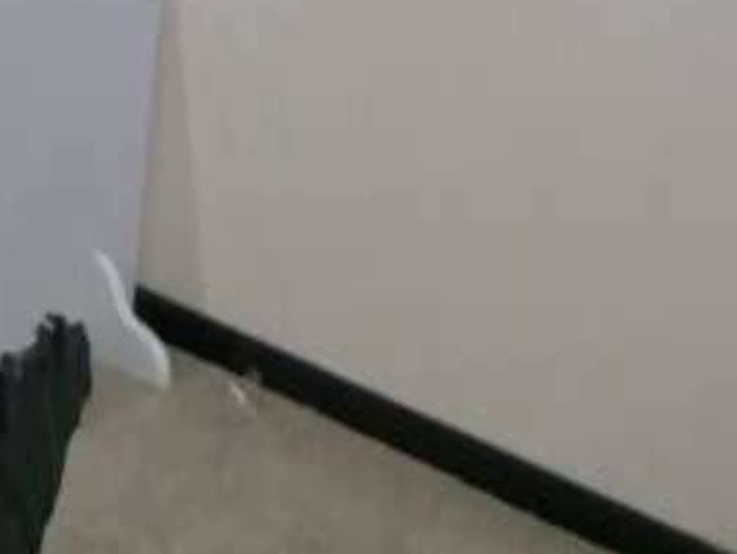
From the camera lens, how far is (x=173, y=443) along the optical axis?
1122 mm

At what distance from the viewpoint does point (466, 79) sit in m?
1.156

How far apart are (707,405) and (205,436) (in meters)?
0.608

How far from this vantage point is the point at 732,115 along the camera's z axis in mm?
1042

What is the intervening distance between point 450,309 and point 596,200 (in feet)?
0.696

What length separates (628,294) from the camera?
1110 mm

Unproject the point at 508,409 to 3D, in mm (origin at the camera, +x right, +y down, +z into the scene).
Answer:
(180, 128, 1186)

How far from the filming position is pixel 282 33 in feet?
4.090

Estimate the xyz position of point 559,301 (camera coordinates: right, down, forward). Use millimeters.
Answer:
(237, 24, 1143)

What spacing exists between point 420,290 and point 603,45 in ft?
1.057

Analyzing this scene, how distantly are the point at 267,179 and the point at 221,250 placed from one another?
109 millimetres

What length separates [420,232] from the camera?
1203mm

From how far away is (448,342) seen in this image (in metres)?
1.206

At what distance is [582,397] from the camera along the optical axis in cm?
114.6

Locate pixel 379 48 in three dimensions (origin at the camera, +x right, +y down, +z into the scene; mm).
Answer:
(16, -214, 1196)

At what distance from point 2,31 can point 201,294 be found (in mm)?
404

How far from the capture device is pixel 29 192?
114.5cm

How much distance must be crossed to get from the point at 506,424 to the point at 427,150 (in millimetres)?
280
